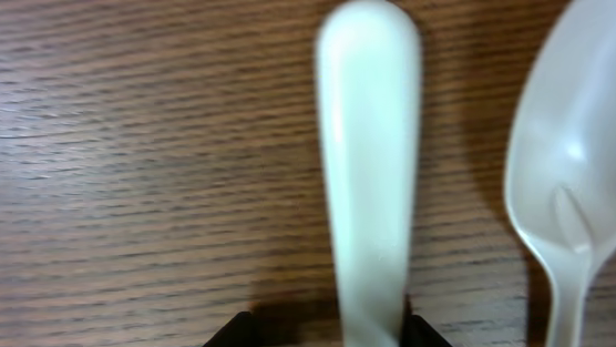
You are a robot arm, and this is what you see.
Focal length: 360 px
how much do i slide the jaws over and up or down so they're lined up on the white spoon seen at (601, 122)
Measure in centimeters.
It needs 6.2cm right and 5.3cm up.
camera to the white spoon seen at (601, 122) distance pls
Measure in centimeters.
That's 8.0cm.
